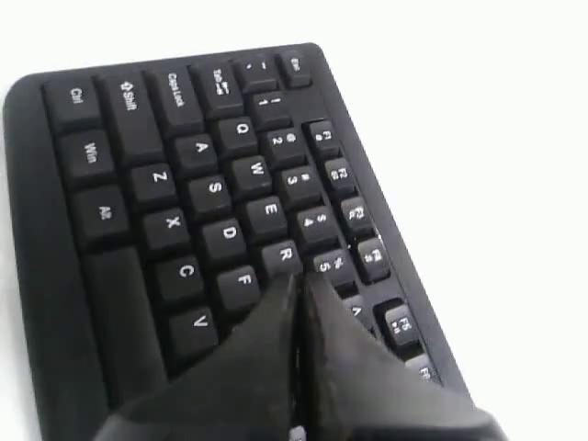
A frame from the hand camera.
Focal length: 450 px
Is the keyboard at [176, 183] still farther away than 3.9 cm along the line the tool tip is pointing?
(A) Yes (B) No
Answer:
(A) Yes
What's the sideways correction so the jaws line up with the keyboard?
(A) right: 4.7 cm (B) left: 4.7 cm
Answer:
(B) left: 4.7 cm
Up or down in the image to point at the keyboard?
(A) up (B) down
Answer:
(A) up
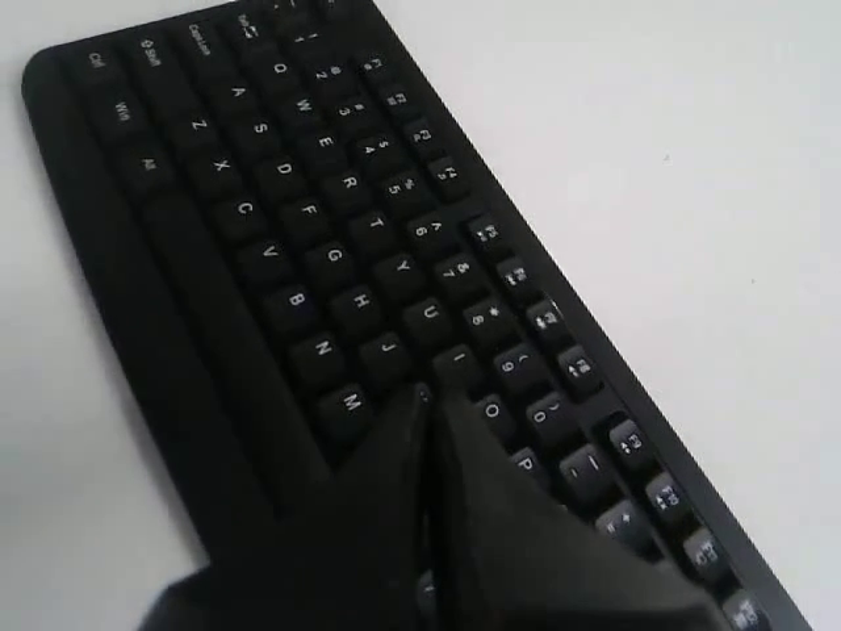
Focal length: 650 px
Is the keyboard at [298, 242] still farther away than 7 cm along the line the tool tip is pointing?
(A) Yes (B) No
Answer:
(A) Yes
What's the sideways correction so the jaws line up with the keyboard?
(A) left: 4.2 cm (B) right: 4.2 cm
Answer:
(A) left: 4.2 cm
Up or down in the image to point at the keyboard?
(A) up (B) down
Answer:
(A) up
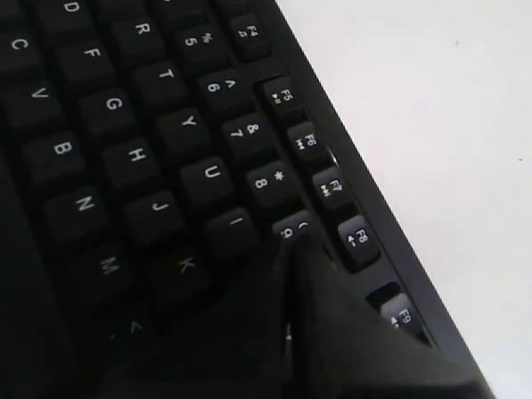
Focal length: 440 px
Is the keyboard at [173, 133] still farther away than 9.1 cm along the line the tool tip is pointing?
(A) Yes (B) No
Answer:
(B) No
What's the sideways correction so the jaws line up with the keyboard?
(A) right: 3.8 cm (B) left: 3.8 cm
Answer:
(B) left: 3.8 cm
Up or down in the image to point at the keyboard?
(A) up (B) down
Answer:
(A) up
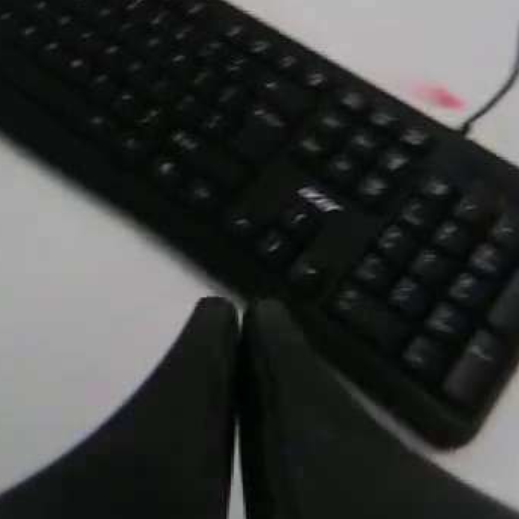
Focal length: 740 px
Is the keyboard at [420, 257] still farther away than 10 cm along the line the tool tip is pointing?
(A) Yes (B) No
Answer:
(A) Yes
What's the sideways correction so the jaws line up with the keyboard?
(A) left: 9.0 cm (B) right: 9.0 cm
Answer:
(B) right: 9.0 cm
